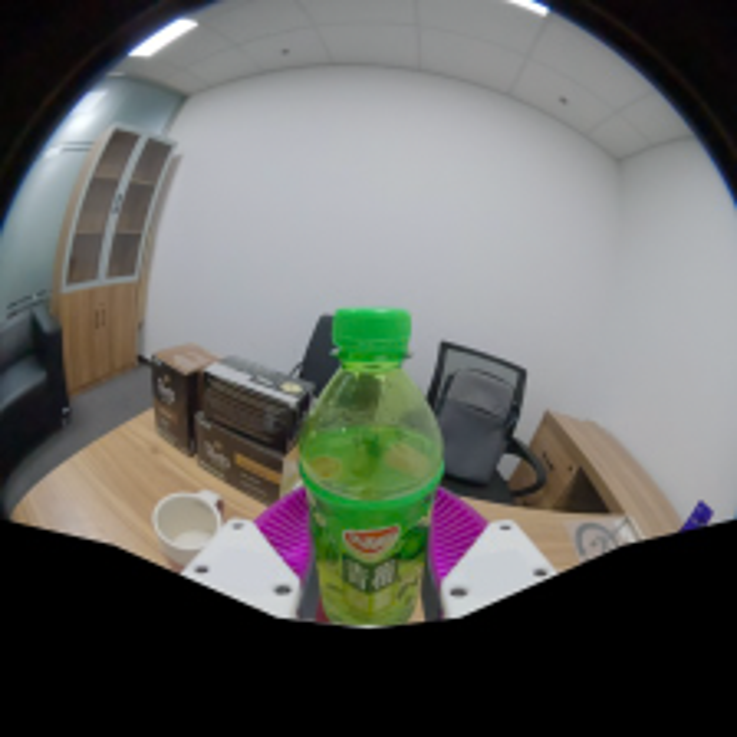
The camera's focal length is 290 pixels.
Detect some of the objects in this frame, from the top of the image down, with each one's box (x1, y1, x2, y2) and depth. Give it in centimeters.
1. black office chair: [290, 316, 339, 398]; 130.1 cm
2. black office chair: [428, 342, 546, 503]; 102.0 cm
3. brown cardboard box: [151, 345, 217, 454]; 32.9 cm
4. brown cardboard box: [194, 411, 299, 507]; 32.8 cm
5. white mug: [151, 490, 224, 569]; 23.2 cm

